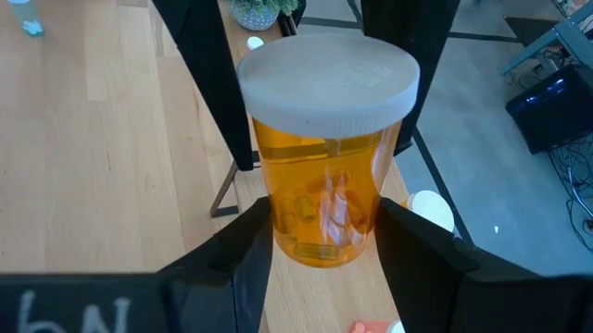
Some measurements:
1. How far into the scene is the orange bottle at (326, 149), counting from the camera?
0.072 meters
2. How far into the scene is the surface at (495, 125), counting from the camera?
2.223 meters
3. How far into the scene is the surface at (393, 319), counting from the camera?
0.272 meters
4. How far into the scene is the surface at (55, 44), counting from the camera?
0.419 meters
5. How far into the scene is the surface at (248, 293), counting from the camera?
0.071 meters
